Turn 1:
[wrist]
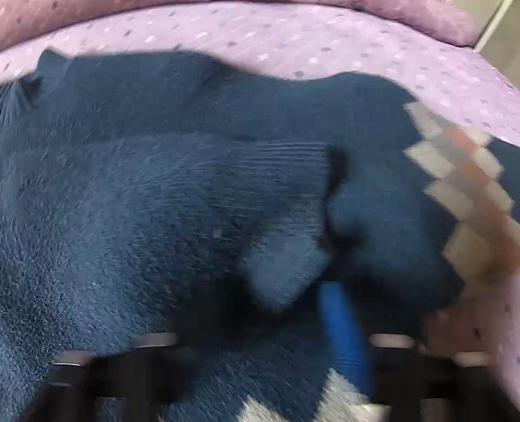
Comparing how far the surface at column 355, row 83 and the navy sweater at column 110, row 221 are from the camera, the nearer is the navy sweater at column 110, row 221.
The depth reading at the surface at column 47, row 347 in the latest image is 9 centimetres.
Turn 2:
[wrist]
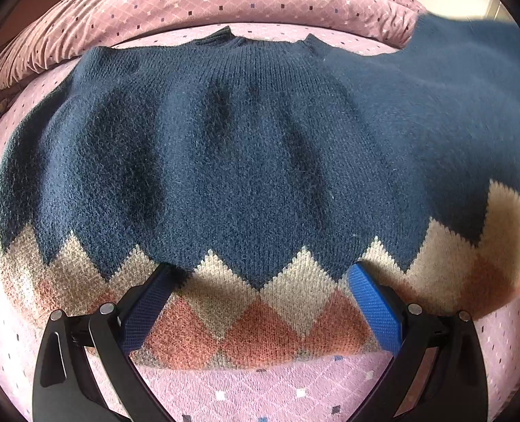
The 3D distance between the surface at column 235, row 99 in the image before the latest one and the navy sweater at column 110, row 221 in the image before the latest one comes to 11 centimetres.
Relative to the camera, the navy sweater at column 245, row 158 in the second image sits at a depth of 11 centimetres.
